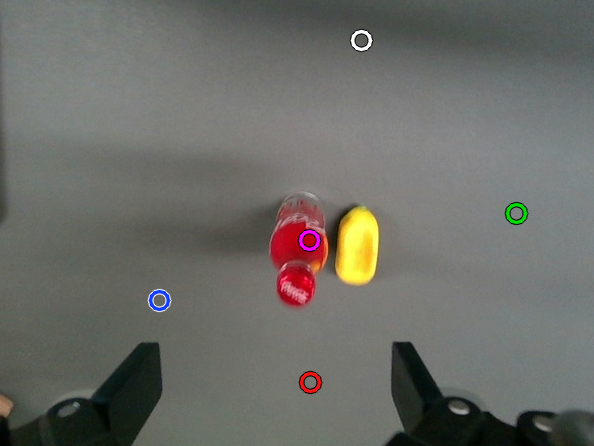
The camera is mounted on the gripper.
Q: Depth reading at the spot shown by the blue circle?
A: 47.9 centimeters
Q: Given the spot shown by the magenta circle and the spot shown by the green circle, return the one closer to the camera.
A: the spot shown by the magenta circle
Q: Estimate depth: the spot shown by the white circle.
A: 38.4 centimeters
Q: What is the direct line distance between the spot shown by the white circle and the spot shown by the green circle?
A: 25.4 centimeters
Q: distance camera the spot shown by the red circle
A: 51.3 centimeters
